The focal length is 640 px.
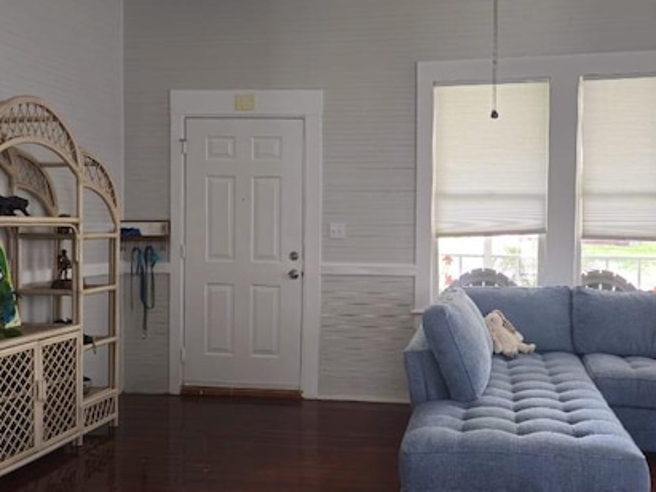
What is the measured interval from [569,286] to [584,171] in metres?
0.81

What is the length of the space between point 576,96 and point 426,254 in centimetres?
151

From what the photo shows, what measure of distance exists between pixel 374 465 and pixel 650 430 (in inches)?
59.9

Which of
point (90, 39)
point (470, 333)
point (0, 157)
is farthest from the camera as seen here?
point (90, 39)

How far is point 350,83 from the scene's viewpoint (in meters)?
4.68

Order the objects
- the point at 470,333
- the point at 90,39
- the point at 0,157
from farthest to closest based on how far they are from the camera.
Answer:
the point at 90,39 > the point at 0,157 > the point at 470,333

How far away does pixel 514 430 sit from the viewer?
8.03ft

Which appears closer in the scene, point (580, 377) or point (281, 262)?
point (580, 377)

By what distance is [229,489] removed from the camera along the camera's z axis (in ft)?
10.5

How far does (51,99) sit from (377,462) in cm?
311

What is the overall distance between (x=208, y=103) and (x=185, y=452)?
8.30 feet

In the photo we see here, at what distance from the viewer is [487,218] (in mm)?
4491

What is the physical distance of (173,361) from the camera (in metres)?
5.02

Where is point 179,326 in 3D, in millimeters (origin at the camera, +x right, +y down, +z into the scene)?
(-1116, 614, 5013)

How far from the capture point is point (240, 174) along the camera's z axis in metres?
4.87

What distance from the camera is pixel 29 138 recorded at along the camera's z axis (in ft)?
11.4

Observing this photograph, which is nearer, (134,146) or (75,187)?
(75,187)

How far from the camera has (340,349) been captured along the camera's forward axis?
474cm

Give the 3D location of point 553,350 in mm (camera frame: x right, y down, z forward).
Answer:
(1423, 661, 3912)

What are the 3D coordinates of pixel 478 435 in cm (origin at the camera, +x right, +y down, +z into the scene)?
(57, 72, 238)

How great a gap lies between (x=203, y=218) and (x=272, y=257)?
604 mm

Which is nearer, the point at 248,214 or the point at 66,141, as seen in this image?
the point at 66,141

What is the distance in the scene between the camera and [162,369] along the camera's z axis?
5070 mm
